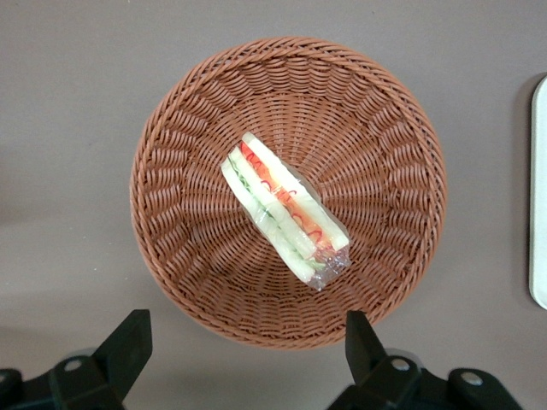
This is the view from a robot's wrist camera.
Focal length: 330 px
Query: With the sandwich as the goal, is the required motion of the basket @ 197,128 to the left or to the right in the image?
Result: right
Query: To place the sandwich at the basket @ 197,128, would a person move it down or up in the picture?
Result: up
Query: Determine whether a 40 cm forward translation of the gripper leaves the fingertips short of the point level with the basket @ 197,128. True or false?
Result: false
